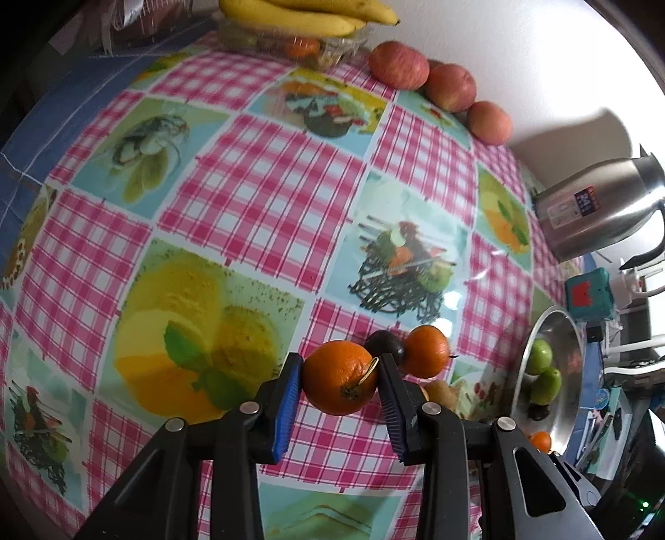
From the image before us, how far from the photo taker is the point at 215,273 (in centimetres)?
14.7

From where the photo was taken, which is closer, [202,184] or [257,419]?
[257,419]

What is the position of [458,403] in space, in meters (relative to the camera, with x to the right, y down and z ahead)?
(0.105, 0.096, 0.188)

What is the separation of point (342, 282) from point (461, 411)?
0.154 meters

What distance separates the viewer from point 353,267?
0.587 ft

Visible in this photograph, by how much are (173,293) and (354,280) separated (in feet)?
0.399

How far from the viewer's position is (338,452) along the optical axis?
149 mm

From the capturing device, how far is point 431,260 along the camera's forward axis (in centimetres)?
20.3

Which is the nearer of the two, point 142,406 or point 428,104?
point 142,406

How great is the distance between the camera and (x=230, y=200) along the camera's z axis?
0.158 meters

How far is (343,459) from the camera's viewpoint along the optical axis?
0.488 feet

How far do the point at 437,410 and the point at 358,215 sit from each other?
0.152 metres

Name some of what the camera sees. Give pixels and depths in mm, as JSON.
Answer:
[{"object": "orange", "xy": [339, 378], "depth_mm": 101}]

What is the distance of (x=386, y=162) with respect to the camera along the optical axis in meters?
0.208

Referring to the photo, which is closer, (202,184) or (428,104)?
(202,184)

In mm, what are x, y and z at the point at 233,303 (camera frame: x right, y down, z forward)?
(-64, 7, 148)

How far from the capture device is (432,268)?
7.91 inches

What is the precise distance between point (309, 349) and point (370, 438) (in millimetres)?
79
